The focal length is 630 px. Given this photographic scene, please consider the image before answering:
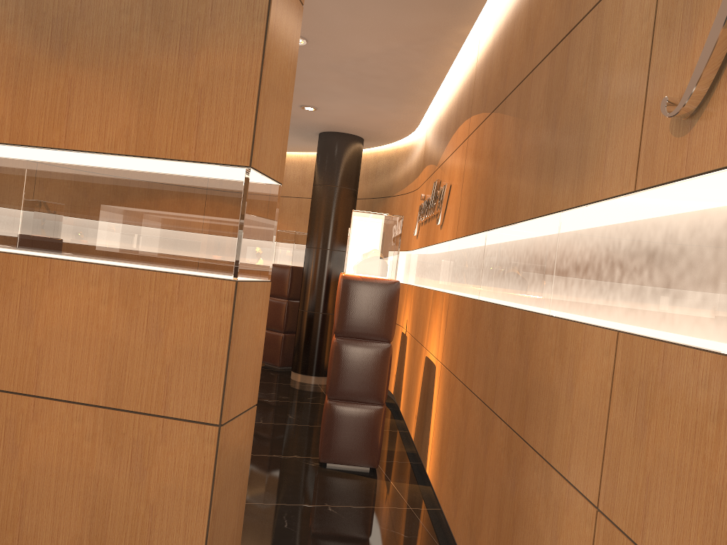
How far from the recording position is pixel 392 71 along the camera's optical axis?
552 cm

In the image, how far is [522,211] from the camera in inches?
116

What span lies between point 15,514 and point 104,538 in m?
0.36

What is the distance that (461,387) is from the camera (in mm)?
3830

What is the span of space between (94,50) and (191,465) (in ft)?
5.09

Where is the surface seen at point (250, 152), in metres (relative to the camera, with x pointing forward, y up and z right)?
(2.22, 0.42, -0.40)

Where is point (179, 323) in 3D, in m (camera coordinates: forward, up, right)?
(2.25, -0.18, -0.66)

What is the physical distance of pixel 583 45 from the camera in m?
2.37

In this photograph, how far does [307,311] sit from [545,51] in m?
5.83

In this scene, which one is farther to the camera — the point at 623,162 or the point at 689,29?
the point at 623,162

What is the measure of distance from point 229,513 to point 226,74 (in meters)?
1.64

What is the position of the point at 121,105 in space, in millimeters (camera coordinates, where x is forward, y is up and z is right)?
(2293, 609, -883)

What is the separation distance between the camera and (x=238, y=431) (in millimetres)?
2411

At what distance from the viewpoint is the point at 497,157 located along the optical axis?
3.59 m

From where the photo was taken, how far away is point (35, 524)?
232 centimetres

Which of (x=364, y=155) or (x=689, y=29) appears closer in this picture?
(x=689, y=29)

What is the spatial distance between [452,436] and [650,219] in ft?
8.22

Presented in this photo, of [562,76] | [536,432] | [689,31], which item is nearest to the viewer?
[689,31]

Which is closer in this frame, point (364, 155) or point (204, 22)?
point (204, 22)

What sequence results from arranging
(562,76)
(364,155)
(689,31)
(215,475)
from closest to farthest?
(689,31), (215,475), (562,76), (364,155)

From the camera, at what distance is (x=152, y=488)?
225cm

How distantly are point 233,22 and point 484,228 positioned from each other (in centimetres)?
198

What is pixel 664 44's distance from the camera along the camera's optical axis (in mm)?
1730
